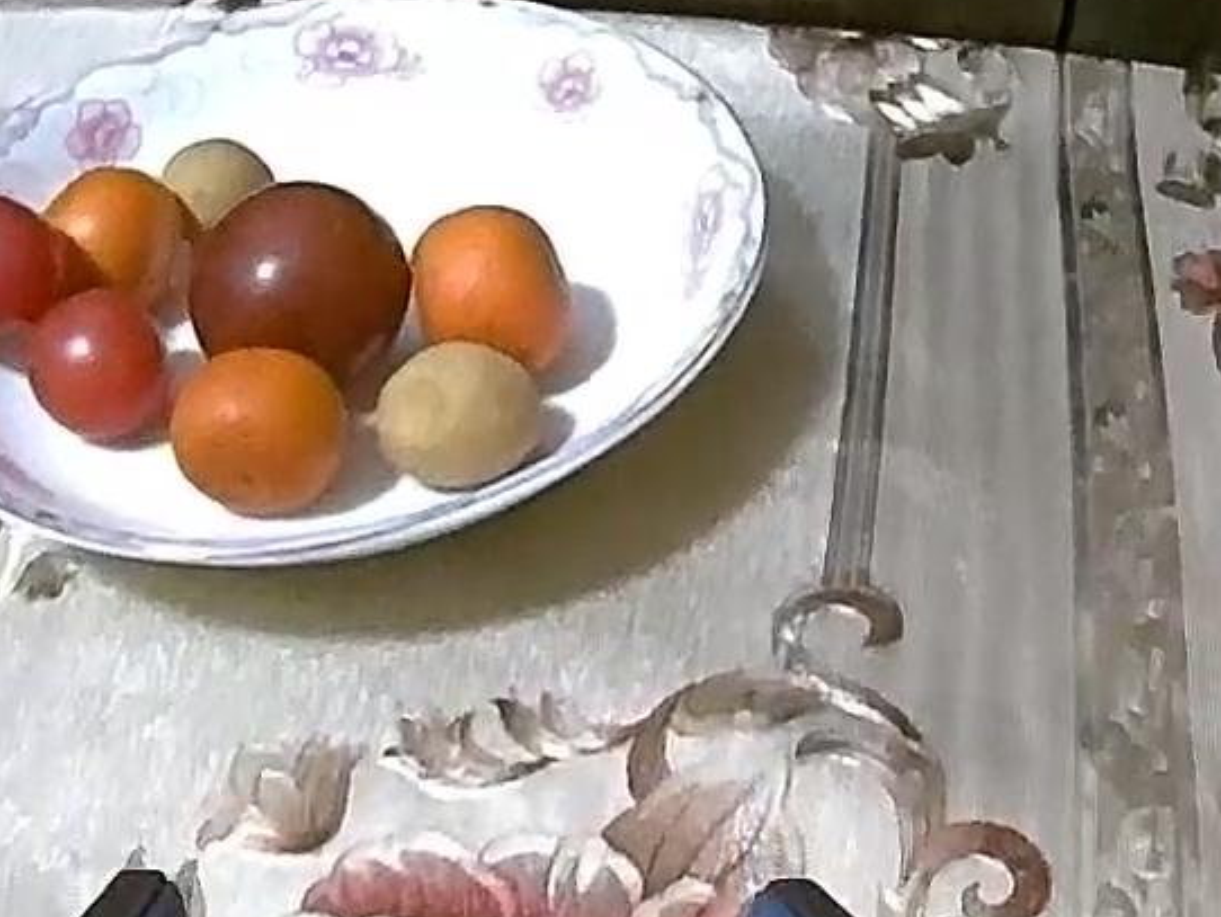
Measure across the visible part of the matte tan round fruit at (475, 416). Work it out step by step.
True size ≈ 2.9 cm
Opposite edges: (375, 416), (539, 416)
Apparent size = 539 − 375 = 164 px
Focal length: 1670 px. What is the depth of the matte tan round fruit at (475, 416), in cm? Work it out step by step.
Distance from the camera = focal length × true size / apparent size = 1670 × 2.9 / 164 = 29.5 cm
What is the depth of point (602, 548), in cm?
30.0
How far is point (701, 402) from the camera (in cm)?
32.5
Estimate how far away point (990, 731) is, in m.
0.26
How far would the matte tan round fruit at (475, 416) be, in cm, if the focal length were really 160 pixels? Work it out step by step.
Distance from the camera = focal length × true size / apparent size = 160 × 2.9 / 164 = 2.8 cm
